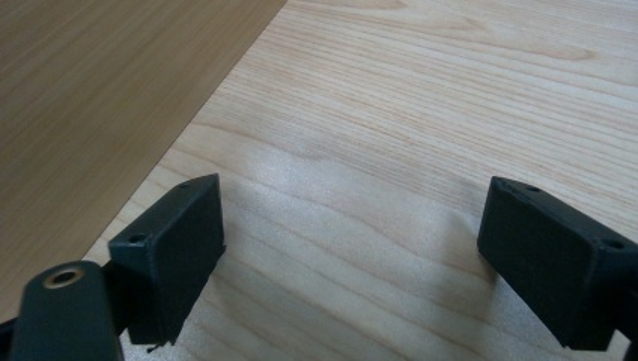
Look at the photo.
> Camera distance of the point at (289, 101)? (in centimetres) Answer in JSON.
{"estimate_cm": 13}
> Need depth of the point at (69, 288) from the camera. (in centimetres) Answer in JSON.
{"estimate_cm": 5}
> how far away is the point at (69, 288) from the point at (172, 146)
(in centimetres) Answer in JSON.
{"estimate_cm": 7}
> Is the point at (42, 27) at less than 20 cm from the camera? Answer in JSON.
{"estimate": true}
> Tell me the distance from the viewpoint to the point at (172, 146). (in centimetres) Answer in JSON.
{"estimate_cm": 12}
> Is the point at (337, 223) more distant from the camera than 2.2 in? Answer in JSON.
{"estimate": true}
